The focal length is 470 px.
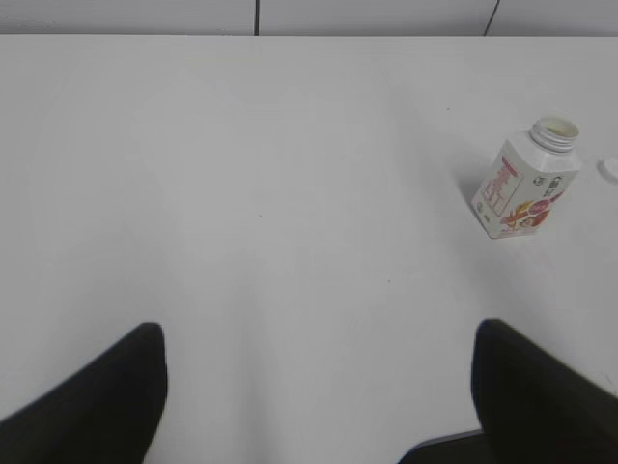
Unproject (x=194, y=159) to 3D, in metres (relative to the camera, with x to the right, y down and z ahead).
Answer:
(-0.121, -0.060, 0.503)

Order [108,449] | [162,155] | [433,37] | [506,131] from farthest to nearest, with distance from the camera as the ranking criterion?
[433,37] → [506,131] → [162,155] → [108,449]

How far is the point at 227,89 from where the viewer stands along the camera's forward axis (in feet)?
1.94

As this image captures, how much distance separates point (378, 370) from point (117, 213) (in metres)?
0.27

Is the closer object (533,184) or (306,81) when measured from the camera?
(533,184)

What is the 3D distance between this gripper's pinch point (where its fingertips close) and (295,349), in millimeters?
261

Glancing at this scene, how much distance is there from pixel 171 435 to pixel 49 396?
266 mm

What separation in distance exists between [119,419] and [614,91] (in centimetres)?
80.3

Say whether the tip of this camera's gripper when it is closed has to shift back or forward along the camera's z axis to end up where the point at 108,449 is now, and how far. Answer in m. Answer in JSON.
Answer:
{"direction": "back", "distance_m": 0.030}

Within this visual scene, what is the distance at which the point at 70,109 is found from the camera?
0.53 meters

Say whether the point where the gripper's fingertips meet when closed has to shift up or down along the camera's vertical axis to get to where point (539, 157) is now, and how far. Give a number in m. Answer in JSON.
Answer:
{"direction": "up", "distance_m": 0.087}

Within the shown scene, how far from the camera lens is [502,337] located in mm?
106

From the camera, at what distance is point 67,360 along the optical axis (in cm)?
34.7

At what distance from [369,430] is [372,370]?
0.145 ft

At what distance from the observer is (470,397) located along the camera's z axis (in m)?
0.36

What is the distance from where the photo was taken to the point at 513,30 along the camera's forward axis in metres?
0.79

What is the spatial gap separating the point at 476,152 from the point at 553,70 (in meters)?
0.27

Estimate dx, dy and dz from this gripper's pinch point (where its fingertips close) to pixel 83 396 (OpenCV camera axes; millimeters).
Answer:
(-43, -3, -35)

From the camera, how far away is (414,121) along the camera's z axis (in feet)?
1.94

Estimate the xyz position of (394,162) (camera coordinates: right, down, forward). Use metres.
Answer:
(0.096, -0.060, 0.533)

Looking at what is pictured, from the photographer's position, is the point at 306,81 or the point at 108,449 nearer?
the point at 108,449

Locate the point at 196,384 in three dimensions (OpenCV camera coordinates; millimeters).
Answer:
(-81, 121, 345)

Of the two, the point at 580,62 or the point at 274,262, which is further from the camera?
the point at 580,62

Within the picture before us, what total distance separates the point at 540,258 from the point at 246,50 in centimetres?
45.3

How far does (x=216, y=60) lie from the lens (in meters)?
0.63

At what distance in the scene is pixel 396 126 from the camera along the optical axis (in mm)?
580

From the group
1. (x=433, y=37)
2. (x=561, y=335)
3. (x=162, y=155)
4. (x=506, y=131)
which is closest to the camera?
(x=561, y=335)
